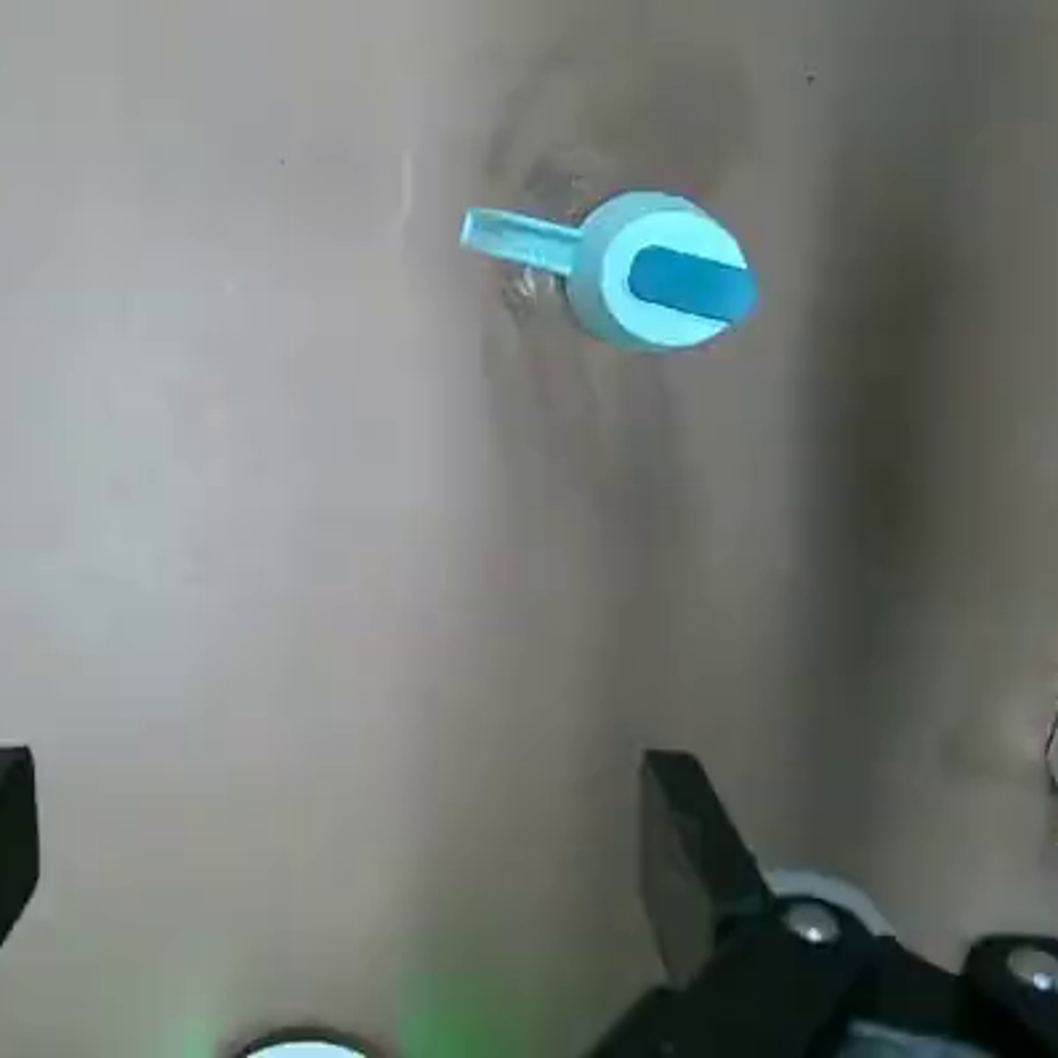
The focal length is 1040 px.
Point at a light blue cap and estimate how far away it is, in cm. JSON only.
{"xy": [652, 272], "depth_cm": 40.2}
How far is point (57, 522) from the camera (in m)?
0.617
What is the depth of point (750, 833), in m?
0.687
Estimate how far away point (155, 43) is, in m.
0.560
